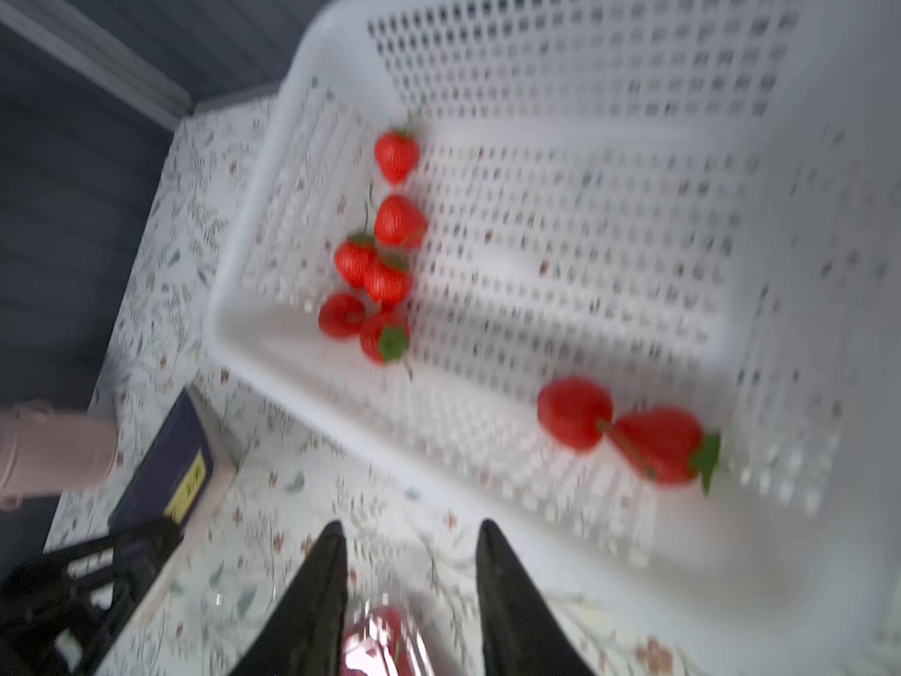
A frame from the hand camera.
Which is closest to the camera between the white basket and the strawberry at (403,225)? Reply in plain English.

Of the white basket and the strawberry at (403,225), the one in front from the camera's view is the white basket.

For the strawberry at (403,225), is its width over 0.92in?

Yes.

